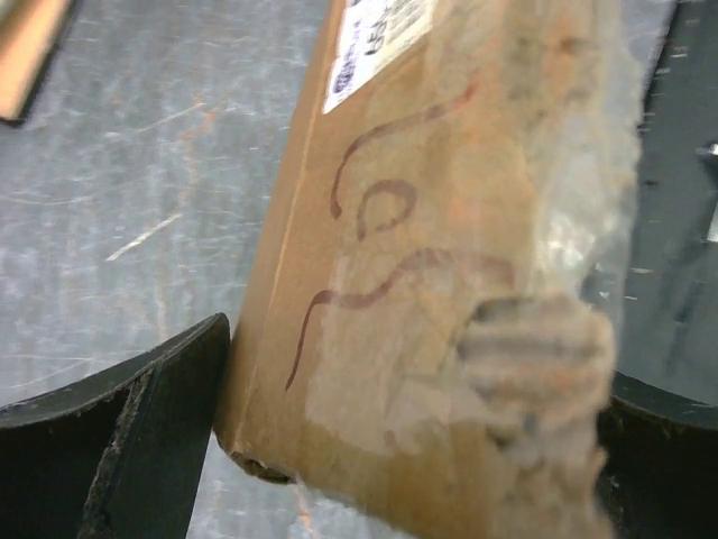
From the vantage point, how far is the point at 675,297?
28.5cm

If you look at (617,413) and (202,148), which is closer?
(617,413)

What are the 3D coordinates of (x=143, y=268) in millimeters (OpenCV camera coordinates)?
(-170, -2, 333)

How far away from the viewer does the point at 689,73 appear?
0.980 feet

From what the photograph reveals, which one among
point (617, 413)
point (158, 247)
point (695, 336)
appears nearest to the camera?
point (617, 413)

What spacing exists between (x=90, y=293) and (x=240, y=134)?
0.555 feet

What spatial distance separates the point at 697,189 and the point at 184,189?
14.28 inches

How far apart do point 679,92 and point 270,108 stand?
28.9 centimetres

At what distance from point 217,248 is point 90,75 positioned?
18.4 cm

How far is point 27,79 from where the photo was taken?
1.142ft

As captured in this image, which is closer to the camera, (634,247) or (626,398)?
(626,398)

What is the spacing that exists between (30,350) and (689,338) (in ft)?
1.553

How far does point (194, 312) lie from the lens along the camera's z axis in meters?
0.325

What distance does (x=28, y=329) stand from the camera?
34.0 centimetres

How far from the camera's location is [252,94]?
1.103 ft

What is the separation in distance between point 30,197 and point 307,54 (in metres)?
0.250

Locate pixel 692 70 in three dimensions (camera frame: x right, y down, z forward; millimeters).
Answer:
(225, -138, 299)

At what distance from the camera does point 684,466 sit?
0.068 m

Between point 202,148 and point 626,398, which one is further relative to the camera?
point 202,148

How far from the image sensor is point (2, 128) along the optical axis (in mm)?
359

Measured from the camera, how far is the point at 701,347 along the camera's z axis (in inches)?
11.01

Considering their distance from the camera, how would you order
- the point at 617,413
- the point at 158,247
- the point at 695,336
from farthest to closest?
the point at 158,247, the point at 695,336, the point at 617,413

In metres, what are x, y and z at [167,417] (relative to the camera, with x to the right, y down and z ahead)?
(-0.049, 0.036, 0.108)
